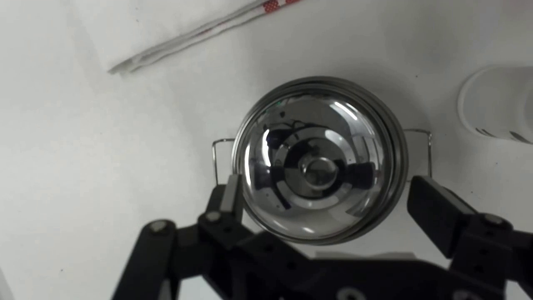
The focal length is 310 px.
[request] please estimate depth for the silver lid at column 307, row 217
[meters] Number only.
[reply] 0.177
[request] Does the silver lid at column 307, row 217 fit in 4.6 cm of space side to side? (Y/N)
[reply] N
